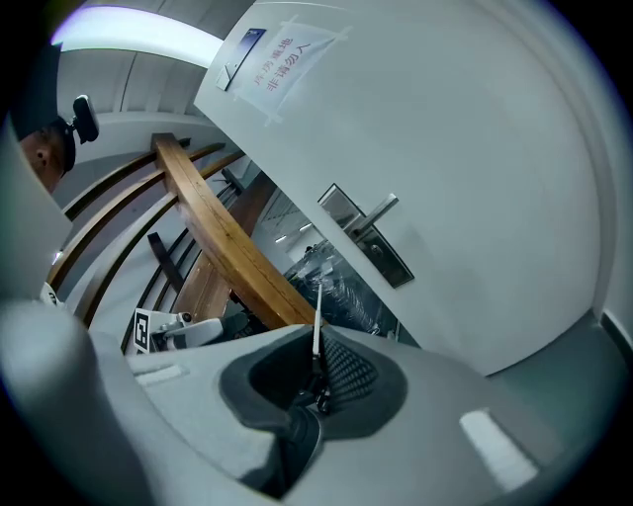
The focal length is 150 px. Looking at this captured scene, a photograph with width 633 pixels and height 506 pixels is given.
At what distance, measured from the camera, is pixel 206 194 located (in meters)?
0.594

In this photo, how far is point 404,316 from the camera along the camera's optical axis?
1.377ft

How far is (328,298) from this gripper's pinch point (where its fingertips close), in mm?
928

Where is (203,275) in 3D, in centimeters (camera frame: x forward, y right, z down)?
(52.5, -46.9, 10.0)

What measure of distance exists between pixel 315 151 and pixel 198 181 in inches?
25.83

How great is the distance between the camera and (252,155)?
16.61 inches

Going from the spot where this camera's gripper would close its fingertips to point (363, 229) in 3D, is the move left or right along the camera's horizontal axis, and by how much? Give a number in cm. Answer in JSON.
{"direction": "right", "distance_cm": 10.8}

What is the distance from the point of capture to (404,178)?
0.288 meters

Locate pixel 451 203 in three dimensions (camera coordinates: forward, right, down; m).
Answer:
(0.260, 0.302, -0.108)

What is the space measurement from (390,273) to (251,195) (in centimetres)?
108.5

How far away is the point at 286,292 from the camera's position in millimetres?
581

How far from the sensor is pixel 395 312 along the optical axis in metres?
0.428

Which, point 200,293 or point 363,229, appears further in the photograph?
point 200,293

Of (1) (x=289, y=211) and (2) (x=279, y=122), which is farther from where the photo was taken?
(1) (x=289, y=211)

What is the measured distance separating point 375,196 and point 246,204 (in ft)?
2.975

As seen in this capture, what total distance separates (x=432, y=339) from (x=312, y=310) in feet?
1.563

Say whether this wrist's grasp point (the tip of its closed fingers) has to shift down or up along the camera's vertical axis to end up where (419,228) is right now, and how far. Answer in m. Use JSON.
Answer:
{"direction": "up", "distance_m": 0.106}

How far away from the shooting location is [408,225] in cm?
32.4

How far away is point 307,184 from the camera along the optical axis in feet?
1.279

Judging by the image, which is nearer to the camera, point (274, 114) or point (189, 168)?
point (274, 114)

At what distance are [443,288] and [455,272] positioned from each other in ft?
0.184

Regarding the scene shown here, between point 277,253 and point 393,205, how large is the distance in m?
2.896

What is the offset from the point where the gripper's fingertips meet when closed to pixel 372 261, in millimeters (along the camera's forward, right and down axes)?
(284, 157, -25)

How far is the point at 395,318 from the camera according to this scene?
117.0 cm

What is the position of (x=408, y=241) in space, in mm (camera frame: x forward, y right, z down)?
(338, 228, -24)

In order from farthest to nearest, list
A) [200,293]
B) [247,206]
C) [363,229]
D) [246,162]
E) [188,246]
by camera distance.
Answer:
[246,162] → [188,246] → [247,206] → [200,293] → [363,229]

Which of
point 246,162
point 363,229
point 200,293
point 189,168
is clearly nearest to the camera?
point 363,229
